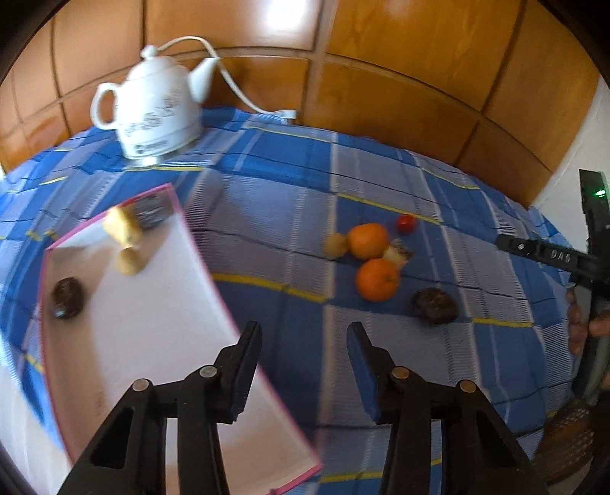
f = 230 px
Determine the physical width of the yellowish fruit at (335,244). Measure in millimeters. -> roughly 24 millimeters
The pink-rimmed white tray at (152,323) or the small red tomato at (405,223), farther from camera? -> The small red tomato sits farther back.
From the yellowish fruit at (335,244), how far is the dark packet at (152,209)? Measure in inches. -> Best guess: 7.5 inches.
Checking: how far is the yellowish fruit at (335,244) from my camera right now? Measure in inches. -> 8.9 inches or so.
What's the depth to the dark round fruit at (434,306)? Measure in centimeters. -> Looks like 19.2 centimeters.
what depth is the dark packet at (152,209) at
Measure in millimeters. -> 200 millimeters from the camera.
